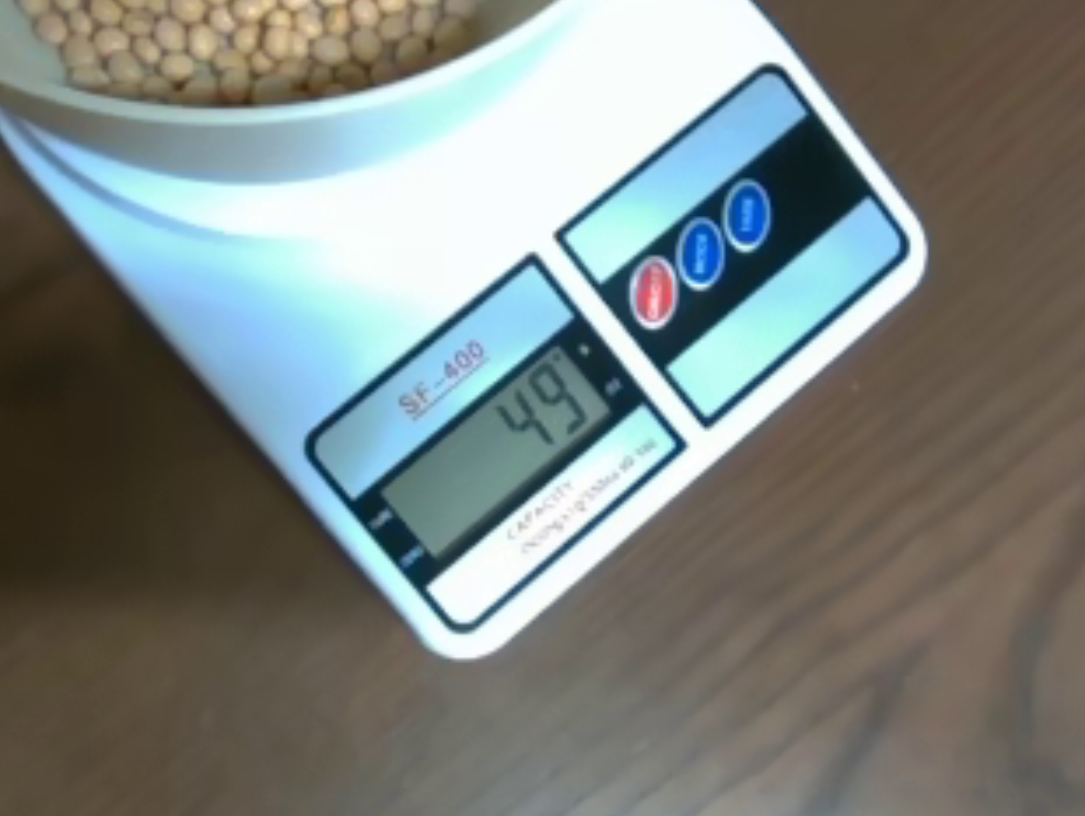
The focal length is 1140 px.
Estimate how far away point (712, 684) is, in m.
0.27
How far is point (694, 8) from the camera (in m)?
0.26
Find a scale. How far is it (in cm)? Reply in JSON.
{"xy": [498, 320], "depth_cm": 25.1}
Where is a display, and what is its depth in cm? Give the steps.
Pixel: (512, 439)
Edges: (407, 523), (585, 381)
Size in the image = sqrt((585 - 407)**2 + (523 - 381)**2) = 228 px
Actual size ~ 5.1 cm
Depth = focal length * actual size / size in the image = 1140 * 5.1 / 228 = 25.5 cm
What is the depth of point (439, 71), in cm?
16.8
